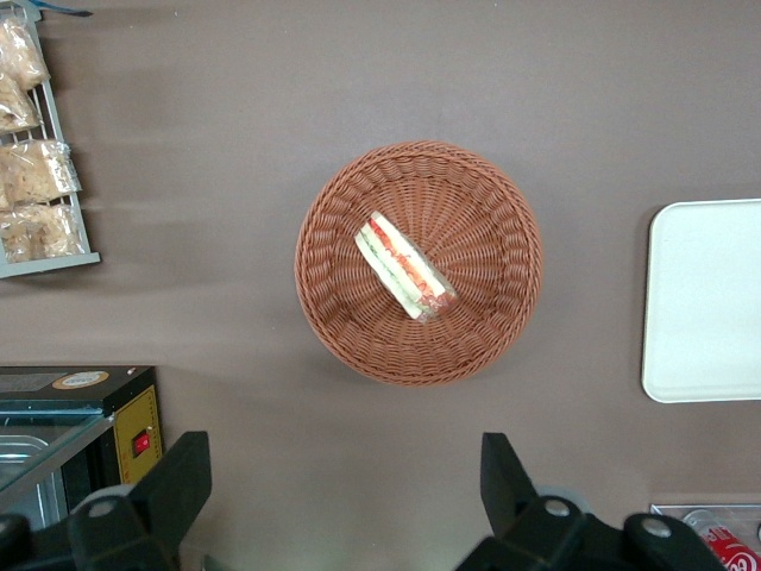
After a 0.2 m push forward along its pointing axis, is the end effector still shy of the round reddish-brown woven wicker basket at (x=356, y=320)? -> Yes.
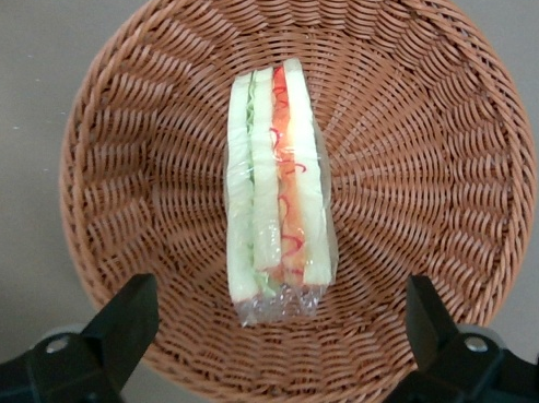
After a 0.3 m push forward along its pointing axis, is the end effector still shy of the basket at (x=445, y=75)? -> No.
